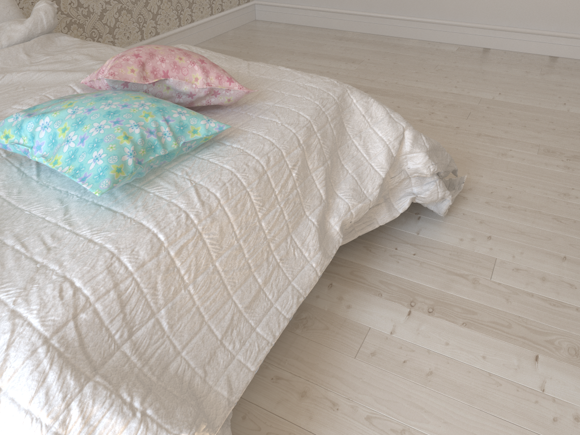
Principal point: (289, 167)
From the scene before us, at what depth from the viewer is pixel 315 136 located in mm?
1314

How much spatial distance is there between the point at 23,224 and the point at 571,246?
5.14ft

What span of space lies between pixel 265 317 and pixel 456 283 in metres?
0.70

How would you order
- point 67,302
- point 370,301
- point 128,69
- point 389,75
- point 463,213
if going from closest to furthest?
1. point 67,302
2. point 128,69
3. point 370,301
4. point 463,213
5. point 389,75

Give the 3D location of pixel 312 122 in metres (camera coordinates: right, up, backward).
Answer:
(0.06, 0.12, -1.32)

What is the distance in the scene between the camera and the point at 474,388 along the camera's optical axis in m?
1.17

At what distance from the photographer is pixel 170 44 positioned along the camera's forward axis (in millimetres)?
3384

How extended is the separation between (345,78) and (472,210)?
1.41 m

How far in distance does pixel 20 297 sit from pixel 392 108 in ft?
6.98

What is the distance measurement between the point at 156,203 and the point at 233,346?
0.31 meters

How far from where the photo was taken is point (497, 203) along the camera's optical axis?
183 cm

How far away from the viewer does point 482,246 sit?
5.30 ft

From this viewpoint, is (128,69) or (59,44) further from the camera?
(59,44)

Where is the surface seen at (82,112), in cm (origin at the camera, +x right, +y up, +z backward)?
(-42, 11, -101)

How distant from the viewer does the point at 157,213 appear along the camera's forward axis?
927 mm

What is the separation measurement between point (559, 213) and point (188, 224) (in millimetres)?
1412

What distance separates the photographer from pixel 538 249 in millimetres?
1600

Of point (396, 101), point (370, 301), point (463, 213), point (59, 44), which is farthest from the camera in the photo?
point (396, 101)

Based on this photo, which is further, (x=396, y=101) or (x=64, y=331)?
(x=396, y=101)

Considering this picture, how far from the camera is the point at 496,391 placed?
116 centimetres

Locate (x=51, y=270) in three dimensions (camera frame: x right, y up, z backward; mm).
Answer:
(-378, -164, -792)

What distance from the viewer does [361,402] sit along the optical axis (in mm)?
1141

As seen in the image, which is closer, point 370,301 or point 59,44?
point 370,301
